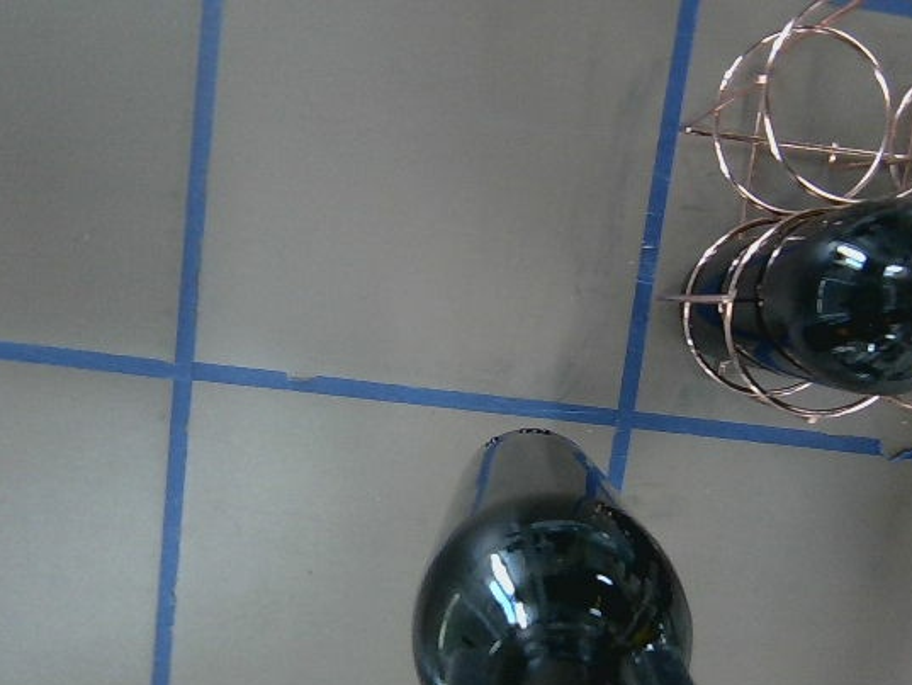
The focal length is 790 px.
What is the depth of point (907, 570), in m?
0.475
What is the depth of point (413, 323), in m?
0.431
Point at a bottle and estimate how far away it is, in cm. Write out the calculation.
Pixel: (873, 293)
Edge pixels: (889, 201), (889, 393)
Apparent size = 393 - 201 = 192 px
Physical size ~ 6.8 cm
Depth = focal length * physical size / apparent size = 790 * 6.8 / 192 = 28.0 cm
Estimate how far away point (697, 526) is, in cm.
46.1
